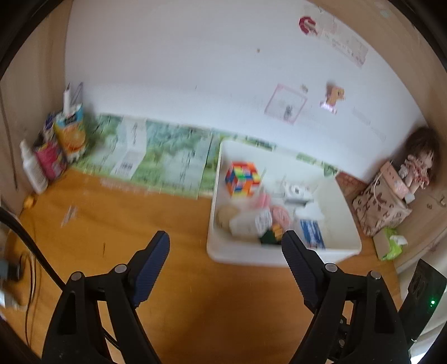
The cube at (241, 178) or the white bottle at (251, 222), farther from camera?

The cube.

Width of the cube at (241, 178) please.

8.0 cm.

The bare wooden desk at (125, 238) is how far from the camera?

25.2 cm.

